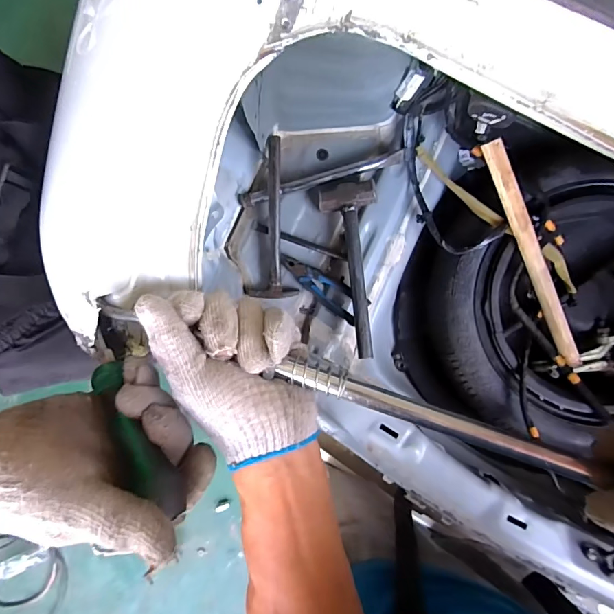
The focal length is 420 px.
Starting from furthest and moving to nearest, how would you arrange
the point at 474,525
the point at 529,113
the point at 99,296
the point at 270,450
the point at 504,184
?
1. the point at 504,184
2. the point at 474,525
3. the point at 99,296
4. the point at 270,450
5. the point at 529,113

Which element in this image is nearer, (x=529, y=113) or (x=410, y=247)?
(x=529, y=113)

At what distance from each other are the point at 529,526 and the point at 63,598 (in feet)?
5.085

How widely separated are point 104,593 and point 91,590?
4.5 cm

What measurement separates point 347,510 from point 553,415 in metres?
0.415

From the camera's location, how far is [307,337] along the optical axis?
0.785 metres

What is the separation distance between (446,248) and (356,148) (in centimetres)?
25.5

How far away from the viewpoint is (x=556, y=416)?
74.0 centimetres

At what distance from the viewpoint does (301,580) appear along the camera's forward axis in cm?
28.3

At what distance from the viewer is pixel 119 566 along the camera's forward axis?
137.5 cm

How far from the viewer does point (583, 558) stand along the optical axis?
1.813 ft

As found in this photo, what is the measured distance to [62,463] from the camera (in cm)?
24.9

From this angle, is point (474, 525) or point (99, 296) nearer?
point (99, 296)

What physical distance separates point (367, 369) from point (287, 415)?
534 millimetres

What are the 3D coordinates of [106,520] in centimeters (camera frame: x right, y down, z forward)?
(-11.3, 12.0, 23.4)

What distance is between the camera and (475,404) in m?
0.761

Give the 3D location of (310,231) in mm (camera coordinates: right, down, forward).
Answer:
(6, -147, 813)

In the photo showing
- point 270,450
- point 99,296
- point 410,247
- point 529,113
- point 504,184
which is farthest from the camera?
point 410,247

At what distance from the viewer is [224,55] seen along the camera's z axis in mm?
289

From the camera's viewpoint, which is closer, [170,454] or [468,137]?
[170,454]

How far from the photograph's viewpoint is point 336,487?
668 millimetres

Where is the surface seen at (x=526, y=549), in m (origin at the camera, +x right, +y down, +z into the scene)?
(0.289, 0.320, 0.549)

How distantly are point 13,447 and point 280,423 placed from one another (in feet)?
0.532
